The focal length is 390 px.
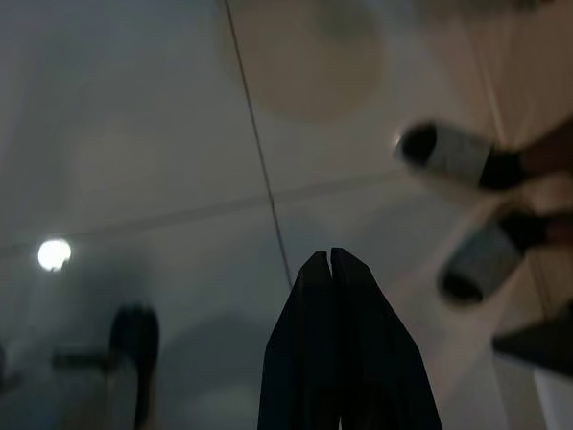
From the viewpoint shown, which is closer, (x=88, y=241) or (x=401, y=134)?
(x=88, y=241)

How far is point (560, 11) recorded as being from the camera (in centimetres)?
87.7

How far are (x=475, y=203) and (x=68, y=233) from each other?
740 millimetres

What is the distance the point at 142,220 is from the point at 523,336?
720 millimetres

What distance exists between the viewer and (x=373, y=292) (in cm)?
8.6

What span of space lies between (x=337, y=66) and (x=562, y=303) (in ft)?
2.16

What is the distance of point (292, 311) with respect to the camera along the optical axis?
3.20 inches

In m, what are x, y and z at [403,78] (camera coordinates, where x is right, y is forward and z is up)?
(0.237, 0.797, 0.276)

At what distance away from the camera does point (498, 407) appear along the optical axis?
736 millimetres

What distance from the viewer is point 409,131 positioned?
0.78 m

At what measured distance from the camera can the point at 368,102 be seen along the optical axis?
78.1 centimetres

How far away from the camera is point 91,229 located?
624 mm

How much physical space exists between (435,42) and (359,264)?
33.65 inches

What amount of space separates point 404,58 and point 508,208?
1.214ft

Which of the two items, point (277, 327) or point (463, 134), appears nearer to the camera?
point (277, 327)

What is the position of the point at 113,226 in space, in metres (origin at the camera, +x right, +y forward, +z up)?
(-0.273, 0.629, -0.019)

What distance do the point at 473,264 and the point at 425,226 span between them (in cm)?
10.8

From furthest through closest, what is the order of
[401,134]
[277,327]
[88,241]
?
[401,134] > [88,241] > [277,327]

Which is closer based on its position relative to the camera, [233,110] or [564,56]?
[233,110]

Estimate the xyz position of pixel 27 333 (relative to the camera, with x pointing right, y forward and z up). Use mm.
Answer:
(-389, 600, -178)

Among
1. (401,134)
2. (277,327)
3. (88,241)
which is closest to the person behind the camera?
(277,327)

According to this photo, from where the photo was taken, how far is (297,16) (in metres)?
0.78

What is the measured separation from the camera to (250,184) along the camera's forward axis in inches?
26.66
